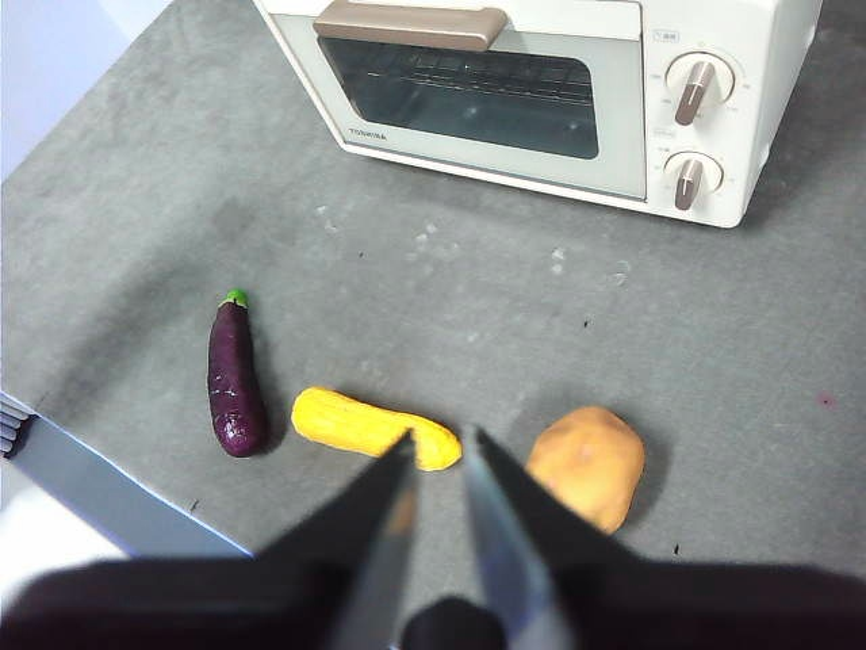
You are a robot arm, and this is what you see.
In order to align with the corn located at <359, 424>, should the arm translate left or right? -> left
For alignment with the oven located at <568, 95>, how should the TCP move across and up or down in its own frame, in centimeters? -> 8.3 right, then 6.6 up
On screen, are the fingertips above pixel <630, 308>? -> nope
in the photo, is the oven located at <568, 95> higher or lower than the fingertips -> higher
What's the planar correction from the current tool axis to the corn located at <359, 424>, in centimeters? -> 5.9 left, then 15.0 down
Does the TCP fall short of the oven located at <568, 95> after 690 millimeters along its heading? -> nope
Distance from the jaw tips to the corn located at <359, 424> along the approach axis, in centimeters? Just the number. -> 26.0
